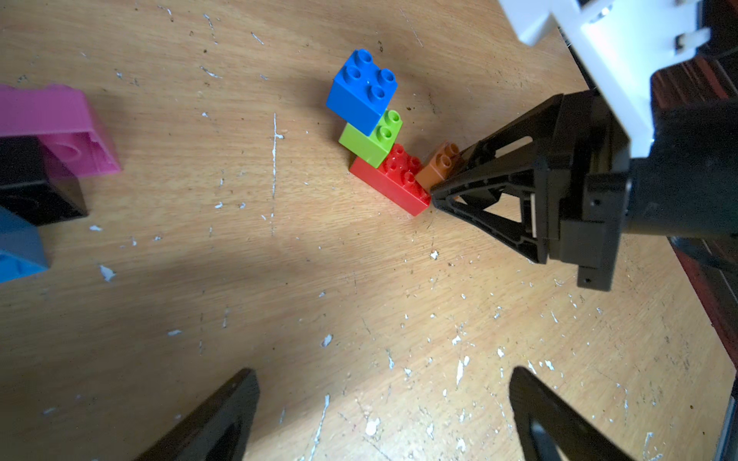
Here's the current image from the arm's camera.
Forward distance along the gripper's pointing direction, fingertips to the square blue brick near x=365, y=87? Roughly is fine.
4 inches
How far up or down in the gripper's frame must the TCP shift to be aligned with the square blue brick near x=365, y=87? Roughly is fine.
4 inches up
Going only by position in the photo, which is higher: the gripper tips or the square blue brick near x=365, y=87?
the square blue brick near x=365, y=87
